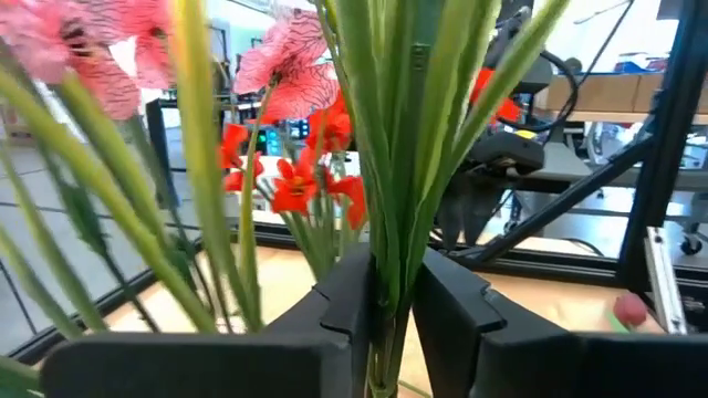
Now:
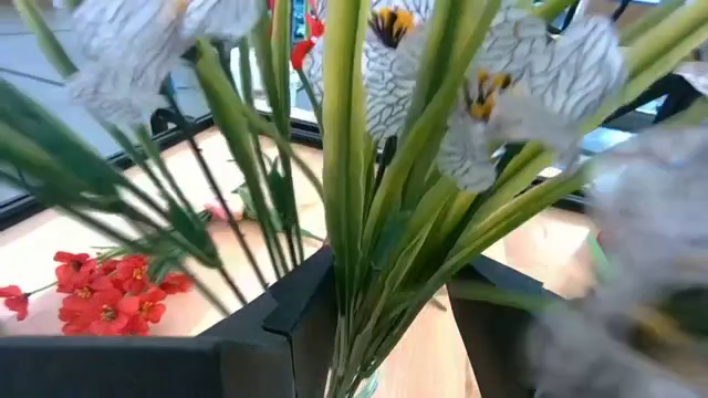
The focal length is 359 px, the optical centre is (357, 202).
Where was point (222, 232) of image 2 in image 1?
hidden
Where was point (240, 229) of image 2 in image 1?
hidden
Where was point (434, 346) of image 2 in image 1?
out of view
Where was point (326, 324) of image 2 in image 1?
on the gripper
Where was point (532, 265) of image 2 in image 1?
hidden
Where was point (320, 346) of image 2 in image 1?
on the gripper
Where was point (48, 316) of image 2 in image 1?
out of view
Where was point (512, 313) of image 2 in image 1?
on the gripper
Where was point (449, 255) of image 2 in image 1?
moved
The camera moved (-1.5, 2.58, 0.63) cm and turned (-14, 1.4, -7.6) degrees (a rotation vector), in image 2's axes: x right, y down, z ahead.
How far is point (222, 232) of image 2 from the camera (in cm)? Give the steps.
In image 1: hidden, so can't triangulate
Depth by eye ≈ 43.7 cm
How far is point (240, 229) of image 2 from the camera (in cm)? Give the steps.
In image 1: hidden, so can't triangulate
Depth by eye ≈ 44.4 cm
